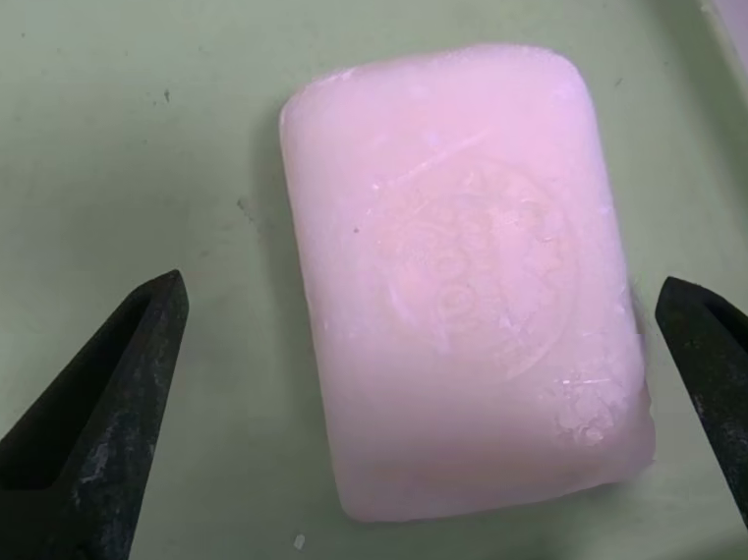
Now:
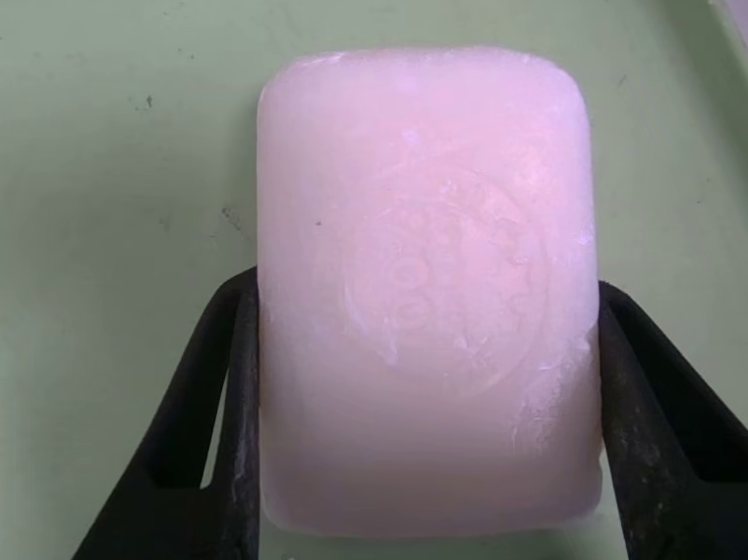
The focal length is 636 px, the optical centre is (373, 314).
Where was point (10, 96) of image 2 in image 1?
[32, 90]
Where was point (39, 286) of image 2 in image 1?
[60, 273]
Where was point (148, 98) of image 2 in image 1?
[166, 94]
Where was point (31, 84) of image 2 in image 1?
[53, 79]
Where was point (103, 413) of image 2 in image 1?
hidden
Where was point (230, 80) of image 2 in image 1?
[245, 77]
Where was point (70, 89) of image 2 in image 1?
[90, 84]
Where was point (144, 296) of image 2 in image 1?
hidden
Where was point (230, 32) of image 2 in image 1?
[245, 31]
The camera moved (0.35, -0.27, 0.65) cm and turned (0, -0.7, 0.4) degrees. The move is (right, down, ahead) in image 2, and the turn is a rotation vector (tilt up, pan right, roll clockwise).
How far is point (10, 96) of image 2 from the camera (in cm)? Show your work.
In image 1: (32, 90)
Lens distortion: small
Without the rotation = (32, 90) rotated by (0, 0.7, -0.4) degrees = (40, 94)
Parallax in x = 40 - 10 = 30 px
Pixels from centre = 40 - 373 = -333 px
Depth = (focal length * move right - pixels from centre * move ahead) / parallax = (636 * 0.35 - (-333) * 0.65) / 30 = (222.6 - (-216.45)) / 30 = 439.05 / 30 = 14.6 cm
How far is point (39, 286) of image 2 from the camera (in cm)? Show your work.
In image 1: (60, 273)
Lens distortion: small
Without the rotation = (60, 273) rotated by (0, 0.7, -0.4) degrees = (69, 275)
Parallax in x = 69 - 39 = 30 px
Pixels from centre = 69 - 373 = -304 px
Depth = (focal length * move right - pixels from centre * move ahead) / parallax = (636 * 0.35 - (-304) * 0.65) / 30 = (222.6 - (-197.6)) / 30 = 420.2 / 30 = 14.0 cm
